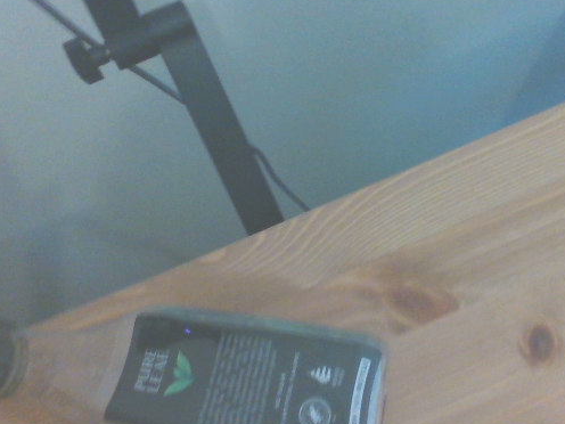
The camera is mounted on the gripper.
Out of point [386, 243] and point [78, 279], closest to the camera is point [386, 243].
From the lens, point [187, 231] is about 37 in away.
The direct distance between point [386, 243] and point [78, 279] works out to 26 in.
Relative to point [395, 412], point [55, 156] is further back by 16 in.
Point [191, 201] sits 35 in from the camera.
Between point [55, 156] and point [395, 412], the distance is 21 in.
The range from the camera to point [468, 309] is 14 in.
